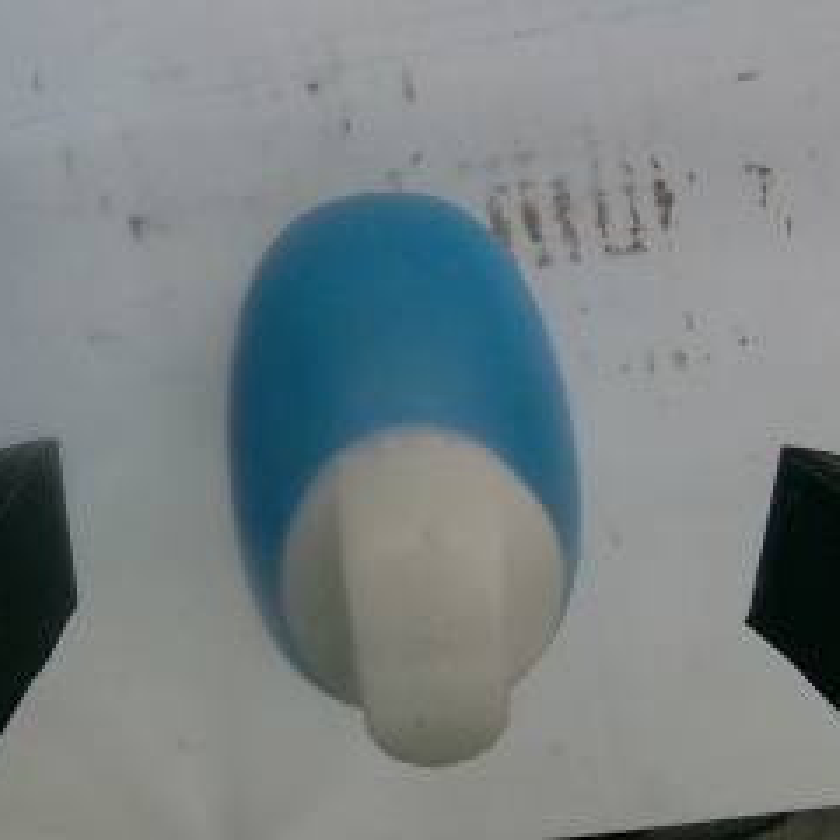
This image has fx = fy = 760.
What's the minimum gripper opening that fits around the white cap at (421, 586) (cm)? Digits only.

3.2

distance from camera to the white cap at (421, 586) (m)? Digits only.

0.079

